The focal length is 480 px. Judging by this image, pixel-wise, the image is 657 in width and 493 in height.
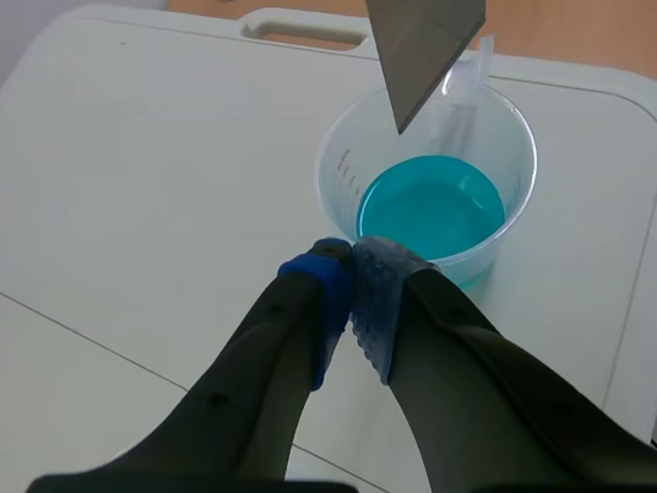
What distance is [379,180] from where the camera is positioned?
0.914ft

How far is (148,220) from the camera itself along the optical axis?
34.3cm

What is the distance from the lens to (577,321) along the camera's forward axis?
0.251 meters

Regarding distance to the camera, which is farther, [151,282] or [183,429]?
[151,282]

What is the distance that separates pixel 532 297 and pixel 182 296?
0.696ft

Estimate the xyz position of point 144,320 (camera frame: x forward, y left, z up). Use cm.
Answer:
(31.4, 12.2, -4.9)

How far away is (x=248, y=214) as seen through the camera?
32.4cm

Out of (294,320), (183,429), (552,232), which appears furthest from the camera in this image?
(552,232)

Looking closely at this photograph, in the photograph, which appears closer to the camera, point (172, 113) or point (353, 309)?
point (353, 309)

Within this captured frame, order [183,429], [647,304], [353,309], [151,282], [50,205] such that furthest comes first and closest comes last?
[50,205]
[151,282]
[647,304]
[353,309]
[183,429]

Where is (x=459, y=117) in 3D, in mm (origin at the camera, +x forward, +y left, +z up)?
(246, -66, 66)

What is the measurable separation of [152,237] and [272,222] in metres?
0.091

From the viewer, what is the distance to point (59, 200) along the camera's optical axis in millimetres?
372

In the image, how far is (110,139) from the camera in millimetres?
381

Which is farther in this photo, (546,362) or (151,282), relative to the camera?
(151,282)

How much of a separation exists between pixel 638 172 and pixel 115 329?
0.331 m

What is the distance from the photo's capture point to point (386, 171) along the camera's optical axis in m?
0.280

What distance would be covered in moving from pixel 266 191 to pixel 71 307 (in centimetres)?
16.1

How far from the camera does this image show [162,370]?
299 mm

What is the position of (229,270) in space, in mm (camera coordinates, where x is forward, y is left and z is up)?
(312, 64, -16)

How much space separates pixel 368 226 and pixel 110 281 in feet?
0.620

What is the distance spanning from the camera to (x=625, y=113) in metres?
0.283

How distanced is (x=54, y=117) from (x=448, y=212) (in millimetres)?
349
